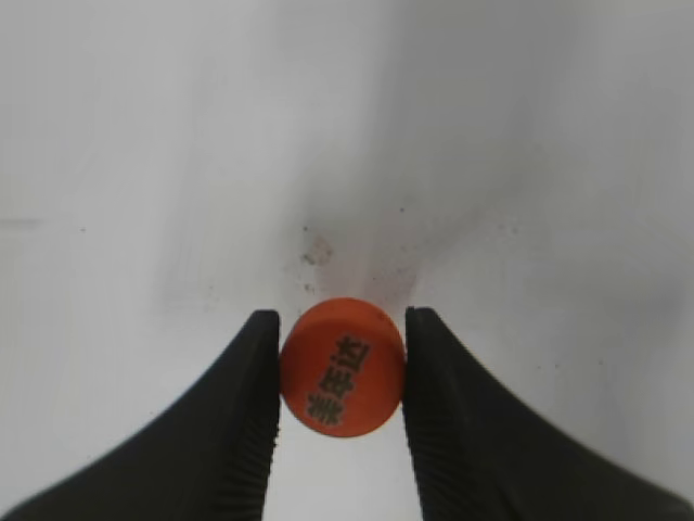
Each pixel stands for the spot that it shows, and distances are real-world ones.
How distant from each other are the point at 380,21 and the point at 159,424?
0.364 feet

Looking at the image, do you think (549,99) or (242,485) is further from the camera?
(549,99)

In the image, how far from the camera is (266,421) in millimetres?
99

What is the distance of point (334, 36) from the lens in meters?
0.141

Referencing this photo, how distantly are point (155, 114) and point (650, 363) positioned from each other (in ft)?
0.493

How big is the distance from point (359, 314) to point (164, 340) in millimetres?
72

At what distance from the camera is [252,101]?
0.477ft

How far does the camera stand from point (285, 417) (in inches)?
6.17

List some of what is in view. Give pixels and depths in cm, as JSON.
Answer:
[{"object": "cap", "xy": [344, 368], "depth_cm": 11.1}]

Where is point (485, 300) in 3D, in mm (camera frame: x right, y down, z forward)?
(37, 16, 147)

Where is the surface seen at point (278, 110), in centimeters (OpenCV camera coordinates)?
(-1.9, -3.6, 14.5)

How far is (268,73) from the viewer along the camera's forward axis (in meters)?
0.144

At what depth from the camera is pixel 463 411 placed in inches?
3.11

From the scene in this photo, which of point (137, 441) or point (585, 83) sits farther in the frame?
point (585, 83)

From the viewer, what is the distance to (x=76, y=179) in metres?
0.152

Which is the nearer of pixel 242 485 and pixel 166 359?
pixel 242 485

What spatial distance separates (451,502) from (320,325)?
0.146 feet

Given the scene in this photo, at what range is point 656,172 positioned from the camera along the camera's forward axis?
13.8cm
